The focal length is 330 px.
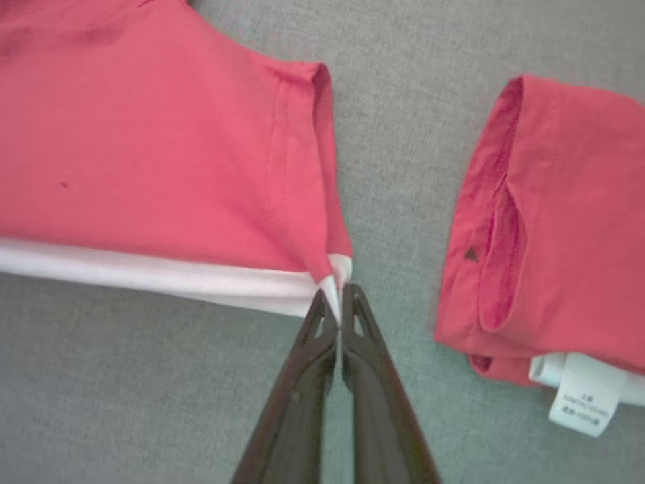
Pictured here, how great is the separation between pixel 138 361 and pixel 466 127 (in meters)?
0.220

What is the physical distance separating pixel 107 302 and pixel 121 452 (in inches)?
3.00

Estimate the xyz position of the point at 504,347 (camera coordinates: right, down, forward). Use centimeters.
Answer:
(7.8, 4.5, 13.5)

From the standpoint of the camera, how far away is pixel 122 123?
186 millimetres

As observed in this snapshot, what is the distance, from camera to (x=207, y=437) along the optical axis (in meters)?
0.158

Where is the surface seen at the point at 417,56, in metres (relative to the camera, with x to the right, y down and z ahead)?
(0.059, -0.114, 0.209)

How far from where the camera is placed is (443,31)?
8.37 inches

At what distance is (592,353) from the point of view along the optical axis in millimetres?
126

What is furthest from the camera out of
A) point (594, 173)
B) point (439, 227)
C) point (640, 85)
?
point (640, 85)

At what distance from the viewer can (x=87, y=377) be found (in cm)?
16.7

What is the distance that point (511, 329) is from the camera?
12.8 cm

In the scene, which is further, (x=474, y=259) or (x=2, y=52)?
(x=2, y=52)

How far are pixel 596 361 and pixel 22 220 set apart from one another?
11.16 inches

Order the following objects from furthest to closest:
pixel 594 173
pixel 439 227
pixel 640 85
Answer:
1. pixel 640 85
2. pixel 439 227
3. pixel 594 173

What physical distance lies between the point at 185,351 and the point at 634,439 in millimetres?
233

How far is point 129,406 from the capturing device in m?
0.163

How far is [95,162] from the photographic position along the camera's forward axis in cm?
18.2

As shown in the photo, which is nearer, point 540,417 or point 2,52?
point 540,417

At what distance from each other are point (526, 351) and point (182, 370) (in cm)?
16.1

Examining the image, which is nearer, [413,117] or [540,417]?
[540,417]

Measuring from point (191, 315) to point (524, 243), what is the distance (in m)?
0.160

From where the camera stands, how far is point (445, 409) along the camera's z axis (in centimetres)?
15.4

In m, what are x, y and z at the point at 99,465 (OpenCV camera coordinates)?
(-0.114, 0.114, 0.160)
